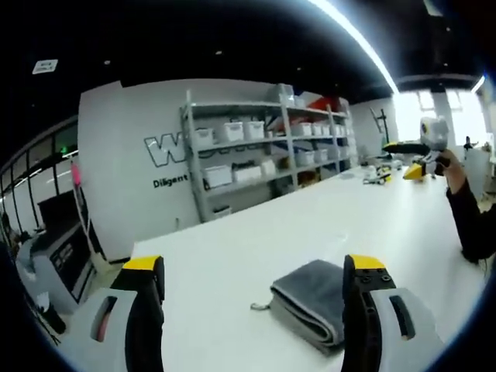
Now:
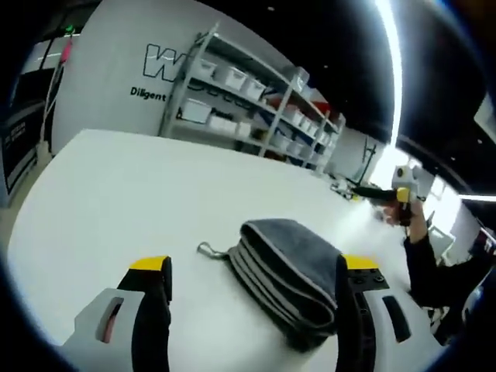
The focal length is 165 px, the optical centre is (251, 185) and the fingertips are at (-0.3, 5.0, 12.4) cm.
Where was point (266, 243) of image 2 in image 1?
[285, 296]
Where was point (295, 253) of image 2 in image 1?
[310, 293]
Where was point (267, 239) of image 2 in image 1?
[287, 293]
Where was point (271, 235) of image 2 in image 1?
[290, 287]
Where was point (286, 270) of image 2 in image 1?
[301, 310]
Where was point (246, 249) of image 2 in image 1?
[278, 301]
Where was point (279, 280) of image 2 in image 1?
[299, 316]
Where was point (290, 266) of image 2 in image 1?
[302, 308]
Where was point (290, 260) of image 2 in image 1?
[302, 303]
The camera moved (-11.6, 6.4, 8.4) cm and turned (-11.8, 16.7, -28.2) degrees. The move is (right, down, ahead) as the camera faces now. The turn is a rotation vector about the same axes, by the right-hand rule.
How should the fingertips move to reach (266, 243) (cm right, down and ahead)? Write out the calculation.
Same point in image 1: (285, 296)
Lens distortion: noticeable, but triangulation still works here
Without the rotation = (285, 296) rotated by (11.8, -16.7, 28.2) degrees = (193, 247)
Shift in x = 193 - 266 = -73 px
Pixels from centre = 193 - 251 = -58 px
Depth = (focal length * move right - pixels from centre * move ahead) / shift = (165 * (-11.6) - (-58) * 8.4) / (-73) = (-1914 - (-487.2)) / (-73) = -1426.8 / (-73) = 19.5 cm
Right of the camera ~ 1.9 cm
Down from the camera ~ 7.2 cm
From the fingertips = (right, down, depth) - fingertips = (1.9, 7.2, 19.5) - (-0.3, 5.0, 12.4) = (2.2, 2.2, 7.1) cm
Between the fingers? no
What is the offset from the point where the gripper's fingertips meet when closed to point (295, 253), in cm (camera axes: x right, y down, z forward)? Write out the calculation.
Same point in image 1: (310, 293)
Lens distortion: noticeable, but triangulation still works here
Without the rotation = (310, 293) rotated by (11.8, -16.7, 28.2) degrees = (215, 251)
Shift in x = 215 - 295 = -80 px
Pixels from centre = 215 - 251 = -36 px
Depth = (focal length * move right - pixels from centre * move ahead) / shift = (165 * (-11.6) - (-36) * 8.4) / (-80) = (-1914 - (-302.4)) / (-80) = -1611.6 / (-80) = 20.1 cm
Right of the camera ~ 6.0 cm
Down from the camera ~ 9.0 cm
From the fingertips = (right, down, depth) - fingertips = (6.0, 9.0, 20.1) - (-0.3, 5.0, 12.4) = (6.3, 4.0, 7.7) cm
Between the fingers? no
